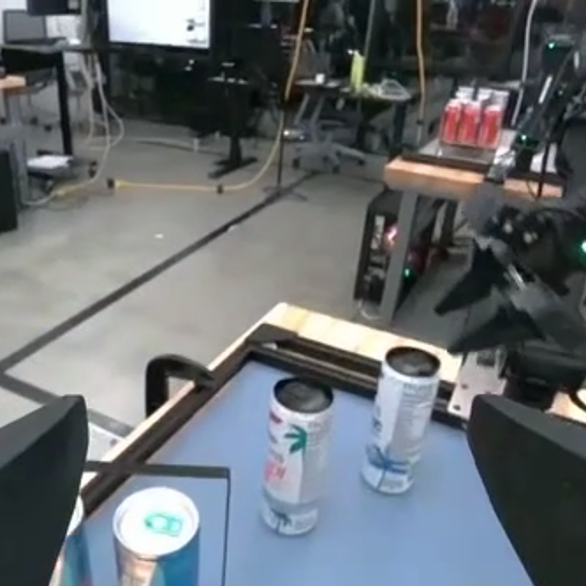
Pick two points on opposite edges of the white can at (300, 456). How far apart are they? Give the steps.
Actual span ≈ 5.2 cm
Edge pixels: (267, 454), (325, 459)
Apparent span = √((325 - 267)² + (459 - 454)²) = 58 px
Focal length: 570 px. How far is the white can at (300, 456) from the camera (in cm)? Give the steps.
Depth = focal length · actual span / apparent span = 570 · 5.2 / 58 = 51.1 cm
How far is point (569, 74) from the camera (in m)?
1.713
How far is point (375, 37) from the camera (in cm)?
355.8
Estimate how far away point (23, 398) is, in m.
1.911
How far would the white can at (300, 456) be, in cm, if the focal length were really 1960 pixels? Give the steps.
Depth = focal length · actual span / apparent span = 1960 · 5.2 / 58 = 175.7 cm
